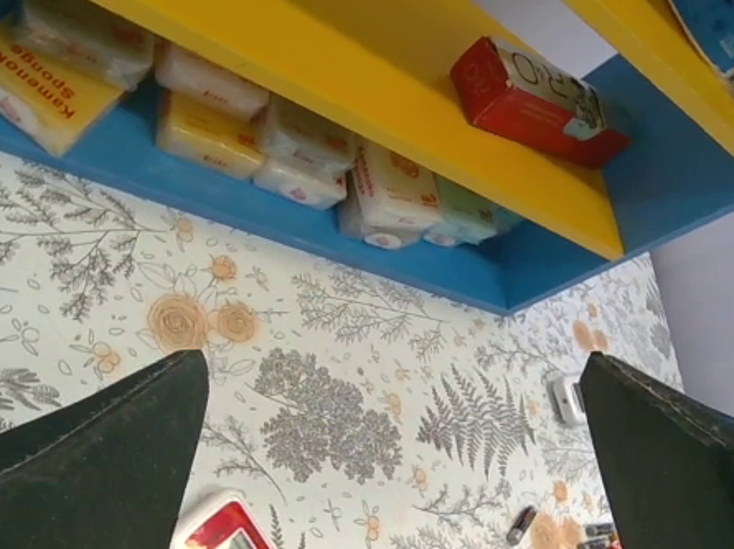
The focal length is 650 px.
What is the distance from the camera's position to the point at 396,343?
1.724ft

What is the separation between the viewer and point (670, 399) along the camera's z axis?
10.5cm

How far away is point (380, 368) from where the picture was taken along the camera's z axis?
0.50 meters

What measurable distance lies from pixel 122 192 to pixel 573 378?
18.40 inches

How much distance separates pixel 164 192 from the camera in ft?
1.40

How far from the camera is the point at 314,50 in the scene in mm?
369

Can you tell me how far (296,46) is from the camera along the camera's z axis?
1.180 ft

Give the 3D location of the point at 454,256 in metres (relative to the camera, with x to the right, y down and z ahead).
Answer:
(0.083, -0.017, 0.608)

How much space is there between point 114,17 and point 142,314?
17.2 centimetres

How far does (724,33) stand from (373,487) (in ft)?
1.27

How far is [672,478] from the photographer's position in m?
0.10

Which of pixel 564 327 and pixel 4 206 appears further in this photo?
pixel 564 327

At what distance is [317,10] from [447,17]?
145 millimetres

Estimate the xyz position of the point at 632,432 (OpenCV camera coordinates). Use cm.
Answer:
(4.9, 2.9, 11.6)

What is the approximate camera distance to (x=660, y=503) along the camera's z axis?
0.339ft

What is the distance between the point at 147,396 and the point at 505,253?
0.56 m

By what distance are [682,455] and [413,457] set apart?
1.336 ft

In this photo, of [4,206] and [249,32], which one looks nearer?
[249,32]

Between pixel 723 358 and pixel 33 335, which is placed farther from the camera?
pixel 723 358

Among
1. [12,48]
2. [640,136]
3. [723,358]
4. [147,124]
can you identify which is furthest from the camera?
[723,358]

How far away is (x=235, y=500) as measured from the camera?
36.3cm

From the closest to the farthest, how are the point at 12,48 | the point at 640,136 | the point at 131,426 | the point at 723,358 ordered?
1. the point at 131,426
2. the point at 12,48
3. the point at 640,136
4. the point at 723,358

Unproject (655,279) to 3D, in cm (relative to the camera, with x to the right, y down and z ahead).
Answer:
(43.8, 0.8, 95.7)
